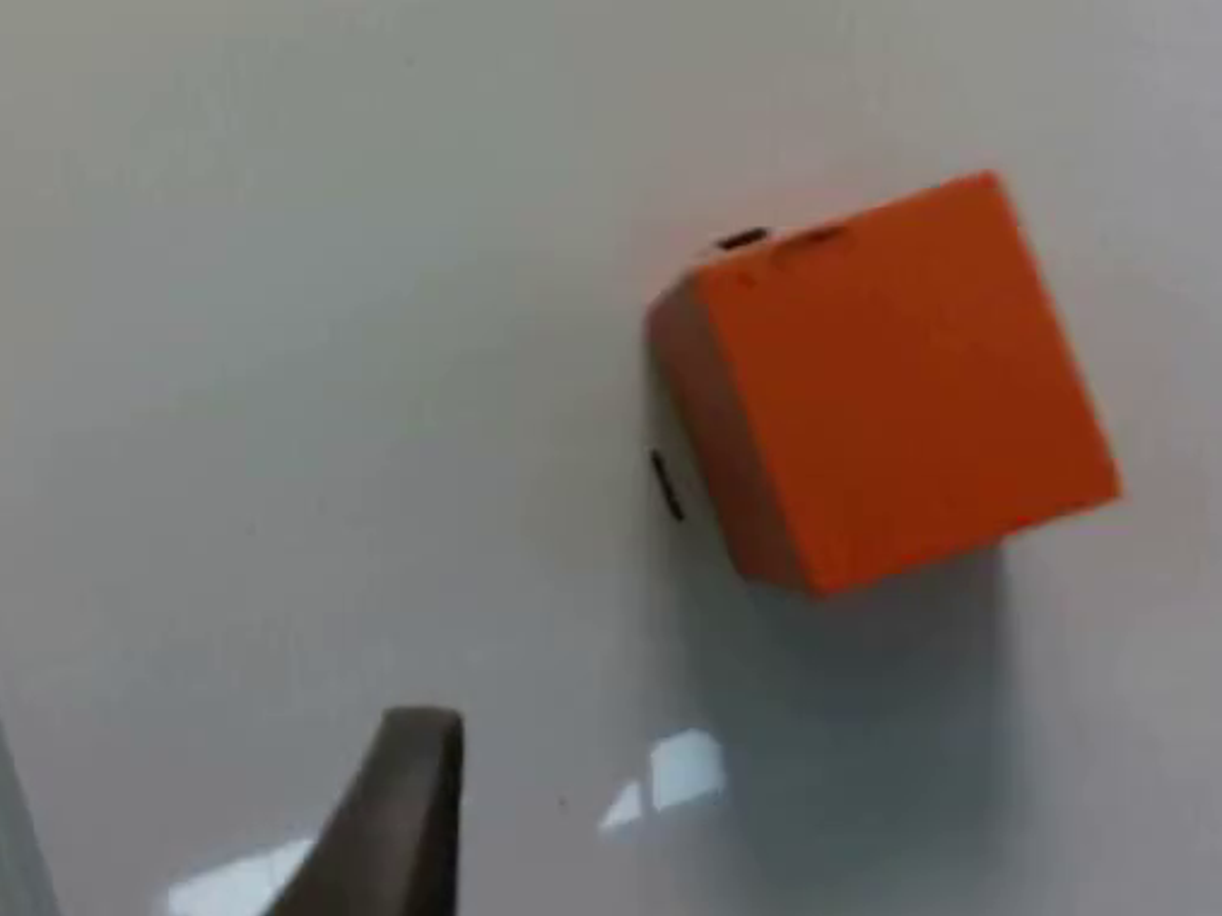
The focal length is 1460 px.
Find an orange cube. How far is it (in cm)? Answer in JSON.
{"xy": [871, 370], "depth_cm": 21.9}
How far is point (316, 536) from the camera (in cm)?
26.8
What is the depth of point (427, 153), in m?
0.278
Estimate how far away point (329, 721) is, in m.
0.264
